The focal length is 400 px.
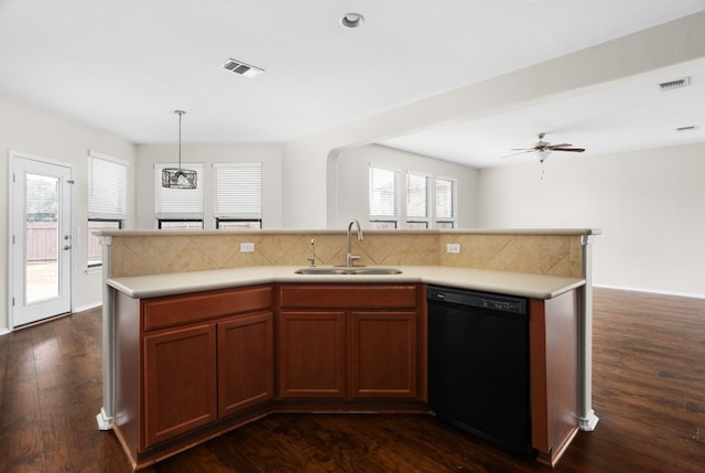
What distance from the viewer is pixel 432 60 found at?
345cm

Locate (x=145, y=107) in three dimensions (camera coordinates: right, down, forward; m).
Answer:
(-2.46, -1.53, 4.71)

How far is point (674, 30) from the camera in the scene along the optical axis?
2.75 metres

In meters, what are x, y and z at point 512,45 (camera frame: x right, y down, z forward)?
(1.28, -1.52, 3.16)

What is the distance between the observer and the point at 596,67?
10.3 feet

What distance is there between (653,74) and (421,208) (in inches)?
210

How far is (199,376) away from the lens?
82.3 inches

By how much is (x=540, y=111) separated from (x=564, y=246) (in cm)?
327

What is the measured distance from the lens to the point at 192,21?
283 centimetres

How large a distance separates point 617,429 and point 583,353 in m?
0.47

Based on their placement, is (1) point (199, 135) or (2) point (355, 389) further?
(1) point (199, 135)

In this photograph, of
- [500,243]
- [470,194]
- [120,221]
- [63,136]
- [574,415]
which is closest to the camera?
[574,415]

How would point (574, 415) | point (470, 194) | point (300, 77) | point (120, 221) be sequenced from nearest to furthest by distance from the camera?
point (574, 415) < point (300, 77) < point (120, 221) < point (470, 194)

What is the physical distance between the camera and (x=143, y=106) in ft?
15.3

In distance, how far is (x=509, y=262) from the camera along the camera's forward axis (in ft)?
8.72

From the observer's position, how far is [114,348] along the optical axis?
226cm

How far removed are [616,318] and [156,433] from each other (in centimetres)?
530

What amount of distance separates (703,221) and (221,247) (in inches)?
304

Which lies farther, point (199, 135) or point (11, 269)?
point (199, 135)

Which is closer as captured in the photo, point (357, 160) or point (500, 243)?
point (500, 243)

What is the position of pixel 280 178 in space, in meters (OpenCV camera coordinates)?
(-1.21, -0.98, 6.67)

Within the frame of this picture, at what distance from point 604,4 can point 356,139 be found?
124 inches

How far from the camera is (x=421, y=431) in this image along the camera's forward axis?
7.35 feet
